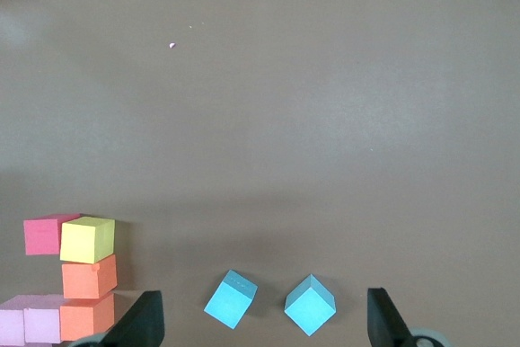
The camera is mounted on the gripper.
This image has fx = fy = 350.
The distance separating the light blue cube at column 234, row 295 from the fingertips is 437 mm.
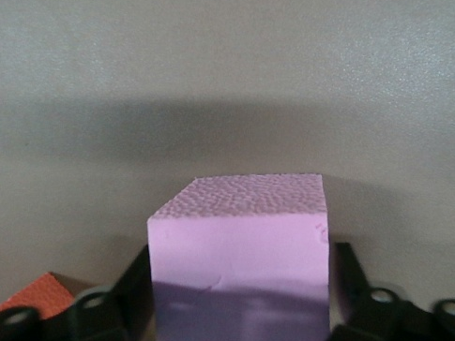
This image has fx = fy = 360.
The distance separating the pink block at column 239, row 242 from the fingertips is 51 mm.
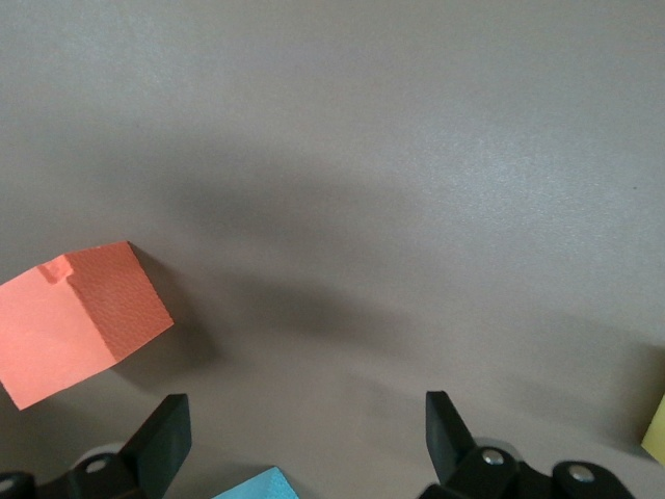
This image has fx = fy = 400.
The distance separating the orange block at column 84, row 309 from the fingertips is 118 mm.
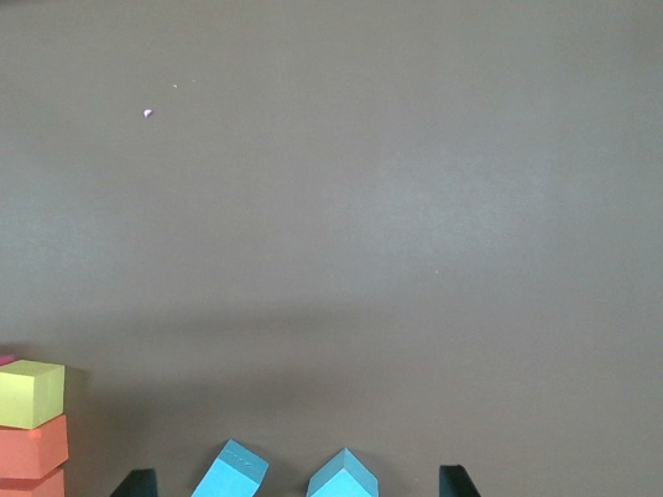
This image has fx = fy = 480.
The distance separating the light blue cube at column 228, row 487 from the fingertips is 427 mm.
